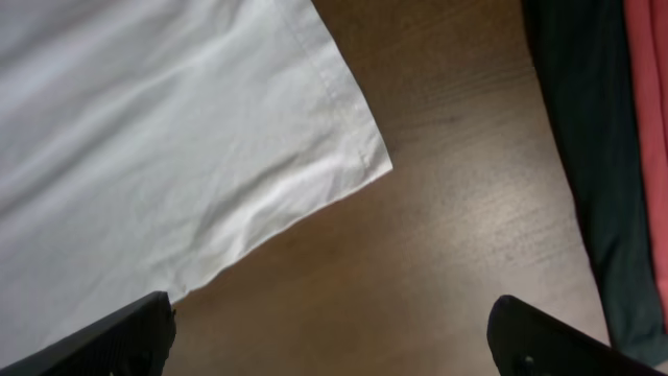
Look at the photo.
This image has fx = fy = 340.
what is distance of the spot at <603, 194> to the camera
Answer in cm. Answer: About 27.1 cm.
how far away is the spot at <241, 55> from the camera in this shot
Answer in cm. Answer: About 22.3 cm.
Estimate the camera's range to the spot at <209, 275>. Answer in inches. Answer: About 10.8 in.
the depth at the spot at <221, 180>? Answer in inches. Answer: About 9.8 in.
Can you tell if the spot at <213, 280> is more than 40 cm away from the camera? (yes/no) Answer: No.
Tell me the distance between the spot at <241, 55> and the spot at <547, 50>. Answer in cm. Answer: About 21.1 cm.
